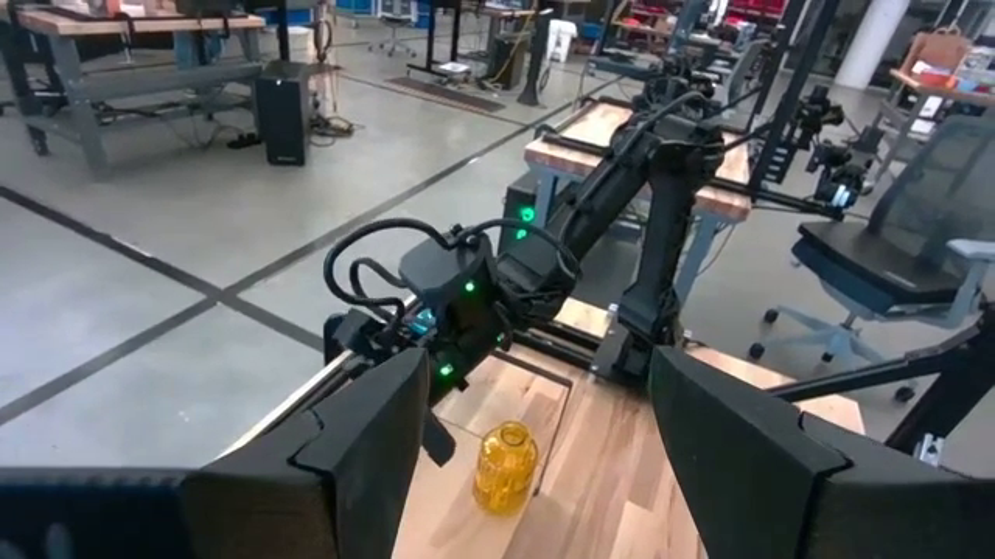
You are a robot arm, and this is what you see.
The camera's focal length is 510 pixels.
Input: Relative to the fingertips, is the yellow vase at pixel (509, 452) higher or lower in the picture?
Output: lower
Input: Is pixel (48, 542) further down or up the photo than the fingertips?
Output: down
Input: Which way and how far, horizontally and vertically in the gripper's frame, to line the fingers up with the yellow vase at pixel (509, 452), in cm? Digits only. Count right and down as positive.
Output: (-0.3, 27.6)
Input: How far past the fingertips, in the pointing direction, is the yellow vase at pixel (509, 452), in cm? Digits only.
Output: 31.9
